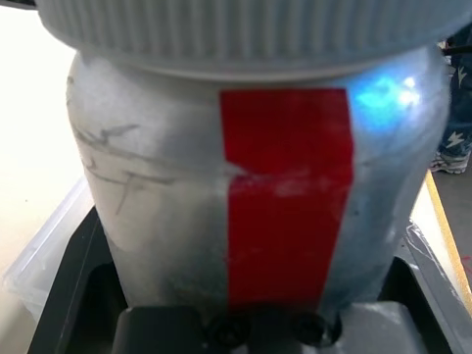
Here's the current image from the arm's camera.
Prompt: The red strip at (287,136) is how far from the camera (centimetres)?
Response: 4.9 cm.

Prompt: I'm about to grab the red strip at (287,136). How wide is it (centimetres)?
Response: 1.6 cm.

